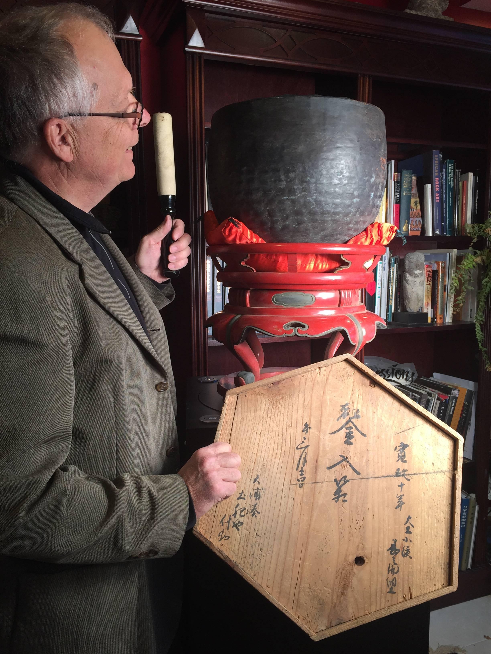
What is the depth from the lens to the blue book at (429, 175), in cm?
204.9
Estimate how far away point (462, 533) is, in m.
2.111
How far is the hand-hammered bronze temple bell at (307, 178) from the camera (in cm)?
89.7
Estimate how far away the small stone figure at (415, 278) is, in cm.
205.3
